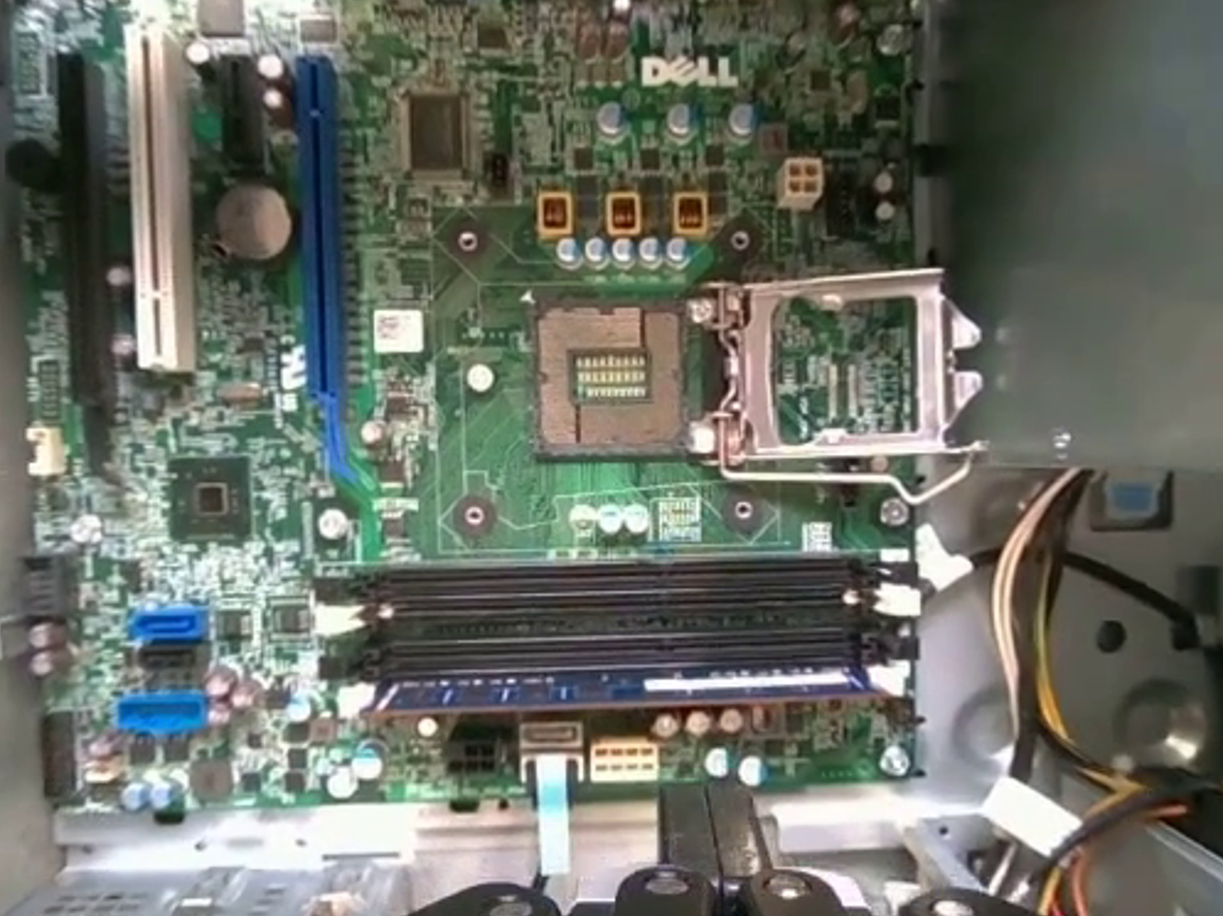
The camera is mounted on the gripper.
Q: Quick one: the open processor socket wider than 2 cm?
A. No
B. Yes
A: B
Q: How must the open processor socket seen at column 599, row 375 translate in the camera frame (left/right, up/down, forward/back) to arrive where the long bluish strip seen at column 623, row 690 is?
A. right 0.7 cm / up 8.4 cm / back 1.6 cm
B. right 0.7 cm / down 8.4 cm / back 1.6 cm
A: B
